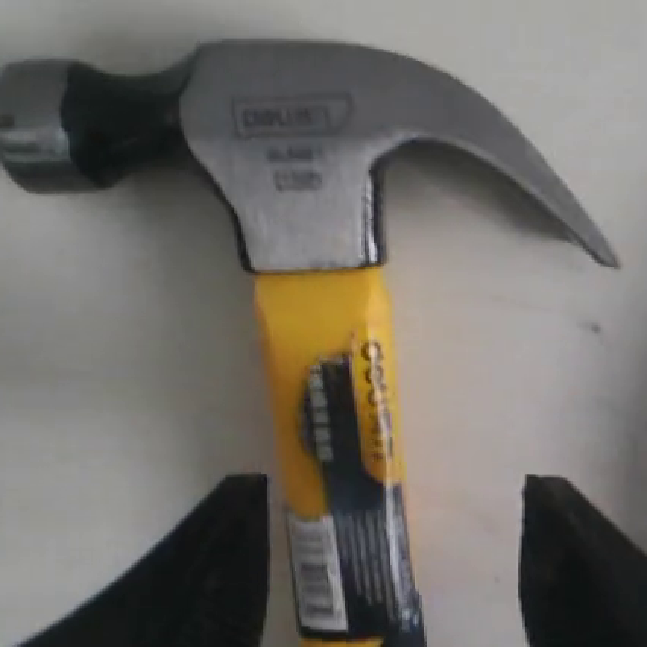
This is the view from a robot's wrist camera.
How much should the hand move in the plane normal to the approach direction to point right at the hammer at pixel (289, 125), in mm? Aligning the claw with the hammer at pixel (289, 125) in the gripper's frame takes 19 mm to the left and 60 mm up.
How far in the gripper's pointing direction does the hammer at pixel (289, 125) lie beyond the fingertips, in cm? To be level with the hammer at pixel (289, 125), the gripper must still advance 3.0 cm.
